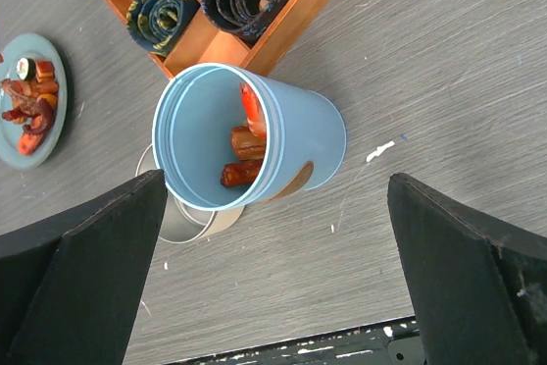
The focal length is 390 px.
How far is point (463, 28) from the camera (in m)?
0.337
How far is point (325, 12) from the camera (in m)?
0.398
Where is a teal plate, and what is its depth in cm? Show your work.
Location: (29, 45)
Endpoints: (26, 33), (26, 169)
Size in the image = 169 − 33 = 136 px
True size ≈ 21.8 cm
Depth = focal length × true size / size in the image = 390 × 21.8 / 136 = 62.5 cm
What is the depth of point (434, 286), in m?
0.103
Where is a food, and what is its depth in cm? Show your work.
Location: (32, 94)
Endpoints: (29, 58), (29, 154)
Size in the image = 154 − 58 = 96 px
True size ≈ 14.8 cm
Depth = focal length × true size / size in the image = 390 × 14.8 / 96 = 60.1 cm
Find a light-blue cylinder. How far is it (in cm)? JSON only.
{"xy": [200, 107], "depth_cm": 32.1}
